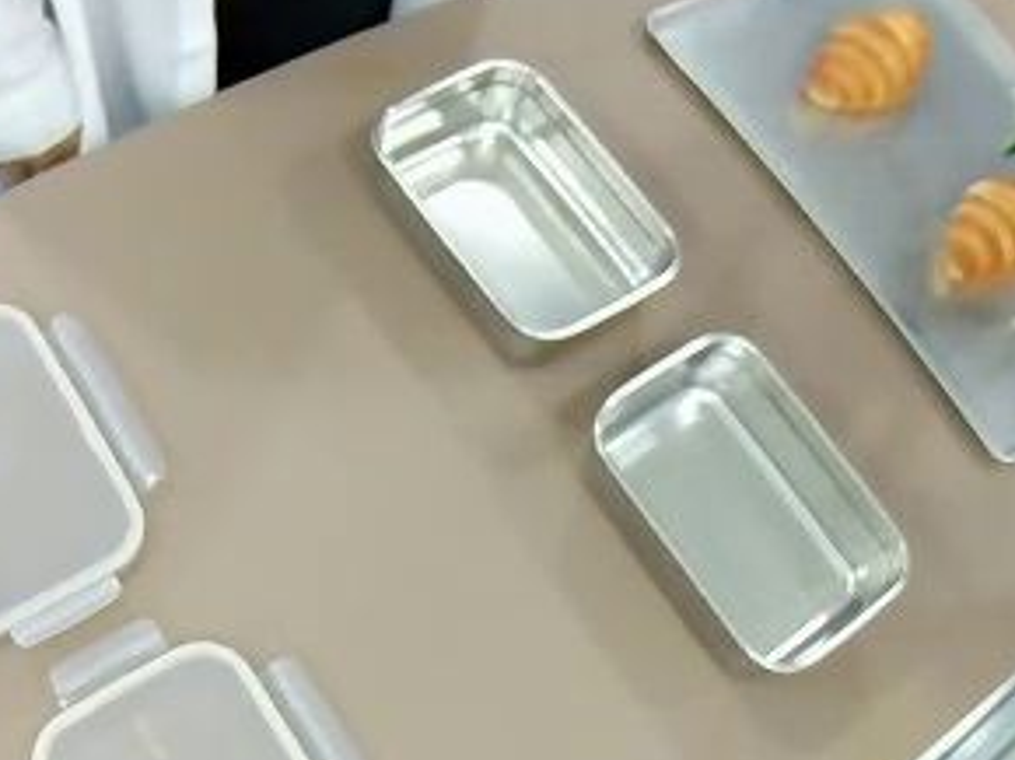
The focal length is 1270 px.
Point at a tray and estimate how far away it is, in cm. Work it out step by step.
Pixel: (740, 499)
Opposite edges: (642, 372), (841, 638)
Span in pixels = sqrt((841 - 642)^2 + (638 - 372)^2) = 332 px
Actual span ≈ 19.0 cm
Distance = focal length * actual span / span in pixels = 1270 * 19.0 / 332 = 72.7 cm
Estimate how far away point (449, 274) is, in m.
0.767
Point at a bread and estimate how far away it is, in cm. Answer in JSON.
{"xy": [873, 61], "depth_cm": 82.4}
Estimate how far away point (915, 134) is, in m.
0.856
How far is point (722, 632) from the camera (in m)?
0.671
